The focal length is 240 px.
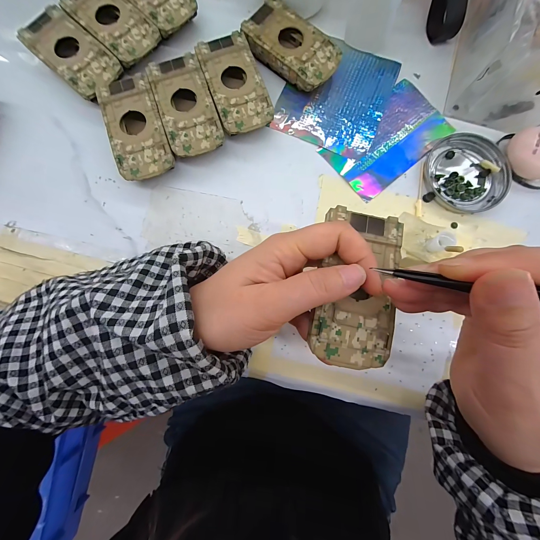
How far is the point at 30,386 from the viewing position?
160 mm

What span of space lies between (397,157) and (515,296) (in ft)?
0.648

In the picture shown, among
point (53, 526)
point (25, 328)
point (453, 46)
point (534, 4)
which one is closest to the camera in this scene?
point (25, 328)

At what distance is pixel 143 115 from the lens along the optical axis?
22.4cm

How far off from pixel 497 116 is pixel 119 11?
390 millimetres

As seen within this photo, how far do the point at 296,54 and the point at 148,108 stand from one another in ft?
0.493

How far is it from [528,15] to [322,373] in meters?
0.359

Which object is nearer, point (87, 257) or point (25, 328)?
point (25, 328)

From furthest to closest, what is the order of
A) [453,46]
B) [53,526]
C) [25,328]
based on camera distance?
[53,526]
[453,46]
[25,328]

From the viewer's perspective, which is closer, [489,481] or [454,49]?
[489,481]

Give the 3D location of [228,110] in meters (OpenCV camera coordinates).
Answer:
(-0.039, -0.149, 0.226)

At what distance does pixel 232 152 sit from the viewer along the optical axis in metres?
0.242

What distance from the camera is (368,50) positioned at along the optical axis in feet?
0.860

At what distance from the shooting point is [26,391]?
6.22 inches

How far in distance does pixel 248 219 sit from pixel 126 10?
23.9 centimetres

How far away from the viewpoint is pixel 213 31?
0.261m

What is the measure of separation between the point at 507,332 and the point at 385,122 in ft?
0.764

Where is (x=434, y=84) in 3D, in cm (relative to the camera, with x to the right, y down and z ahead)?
(17.3, -19.4, 25.5)

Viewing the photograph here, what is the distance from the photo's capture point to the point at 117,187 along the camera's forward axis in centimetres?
24.2

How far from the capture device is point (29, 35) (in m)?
0.232

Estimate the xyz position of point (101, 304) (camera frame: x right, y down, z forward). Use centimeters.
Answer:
(-9.6, 2.0, 13.9)

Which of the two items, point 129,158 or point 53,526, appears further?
point 53,526

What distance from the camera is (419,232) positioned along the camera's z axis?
0.201 m
